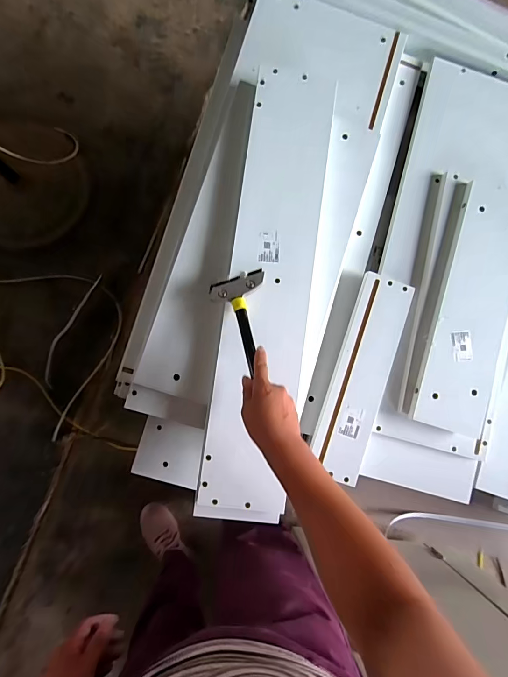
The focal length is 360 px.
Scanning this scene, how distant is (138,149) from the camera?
4.005 ft

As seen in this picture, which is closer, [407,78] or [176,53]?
[407,78]

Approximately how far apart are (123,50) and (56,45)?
21.5cm

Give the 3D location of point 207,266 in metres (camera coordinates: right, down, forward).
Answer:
(-0.085, -0.132, 0.650)

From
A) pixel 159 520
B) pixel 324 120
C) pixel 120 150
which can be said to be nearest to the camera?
pixel 324 120

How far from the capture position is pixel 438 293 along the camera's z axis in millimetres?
697

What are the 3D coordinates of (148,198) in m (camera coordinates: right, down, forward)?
(-0.367, -0.487, 1.241)

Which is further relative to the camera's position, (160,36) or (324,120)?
(160,36)

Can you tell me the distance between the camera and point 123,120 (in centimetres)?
122.8

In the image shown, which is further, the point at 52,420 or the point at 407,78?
the point at 52,420

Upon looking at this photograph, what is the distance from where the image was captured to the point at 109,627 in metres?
0.495

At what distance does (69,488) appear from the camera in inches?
44.06

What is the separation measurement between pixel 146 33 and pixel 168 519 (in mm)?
1640

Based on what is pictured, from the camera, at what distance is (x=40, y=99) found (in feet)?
3.852

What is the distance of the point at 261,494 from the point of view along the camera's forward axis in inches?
23.48

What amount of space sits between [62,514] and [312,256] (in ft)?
3.630

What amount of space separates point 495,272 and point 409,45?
20.21 inches

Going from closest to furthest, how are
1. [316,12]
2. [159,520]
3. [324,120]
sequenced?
[324,120] → [316,12] → [159,520]

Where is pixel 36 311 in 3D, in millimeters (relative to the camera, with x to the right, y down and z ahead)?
(-687, -85, 1127)

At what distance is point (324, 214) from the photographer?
0.650 m

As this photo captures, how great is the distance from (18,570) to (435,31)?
1795mm

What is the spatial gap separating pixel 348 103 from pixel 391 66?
5.02 inches

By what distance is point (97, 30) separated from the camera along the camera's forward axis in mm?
1232
